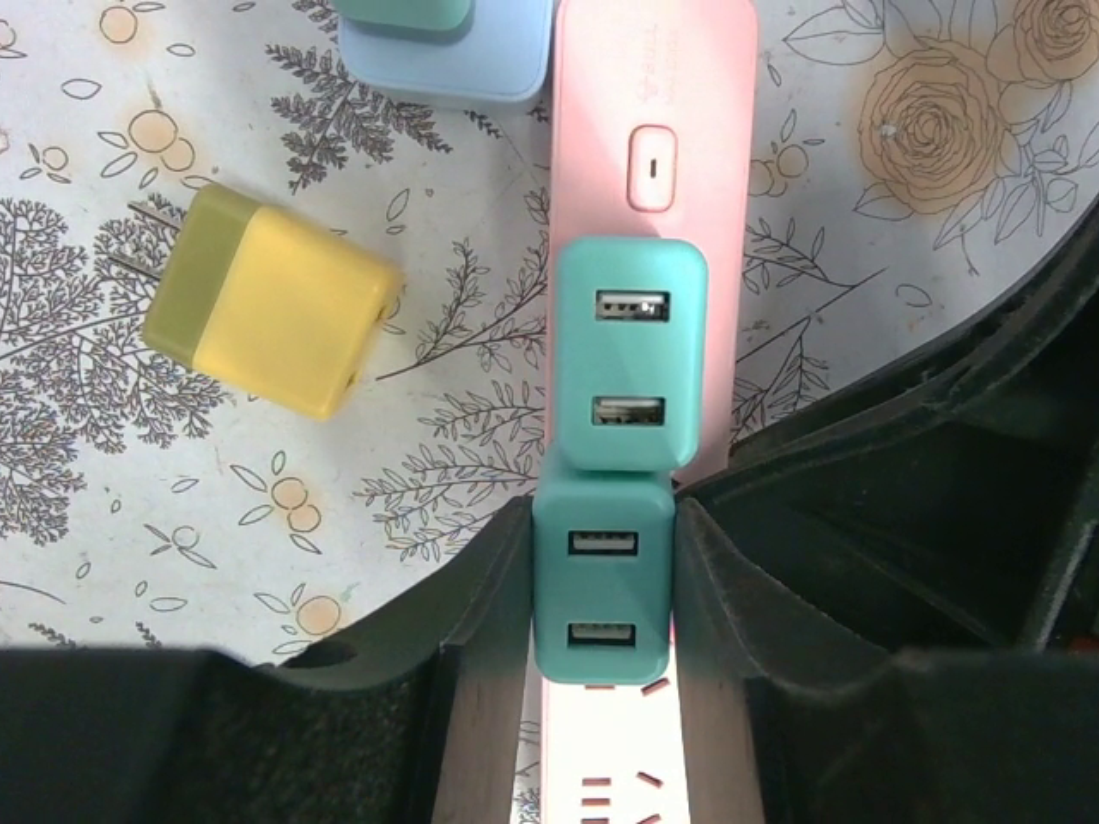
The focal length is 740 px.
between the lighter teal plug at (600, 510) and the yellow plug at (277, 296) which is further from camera yellow plug
